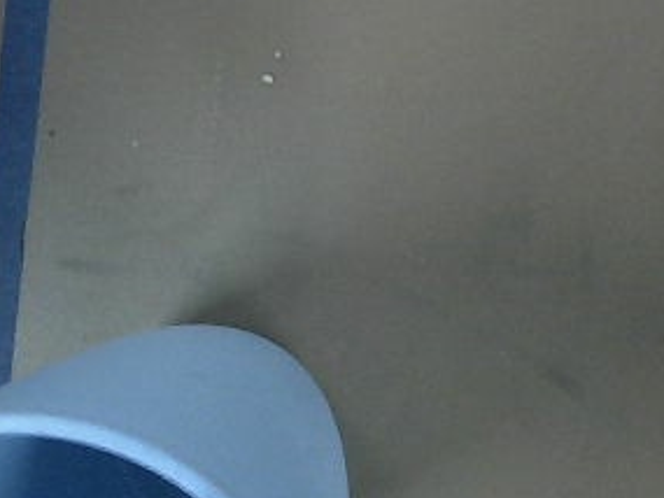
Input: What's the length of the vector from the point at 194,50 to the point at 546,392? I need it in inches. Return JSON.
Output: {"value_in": 4.2}
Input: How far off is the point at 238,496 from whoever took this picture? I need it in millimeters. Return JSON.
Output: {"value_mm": 149}
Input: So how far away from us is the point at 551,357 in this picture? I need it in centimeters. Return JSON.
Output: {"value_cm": 23.2}
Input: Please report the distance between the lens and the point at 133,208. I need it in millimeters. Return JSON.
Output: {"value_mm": 241}
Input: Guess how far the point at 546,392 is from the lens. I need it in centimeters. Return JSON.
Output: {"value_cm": 23.4}
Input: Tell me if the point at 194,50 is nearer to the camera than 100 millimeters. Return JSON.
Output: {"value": false}
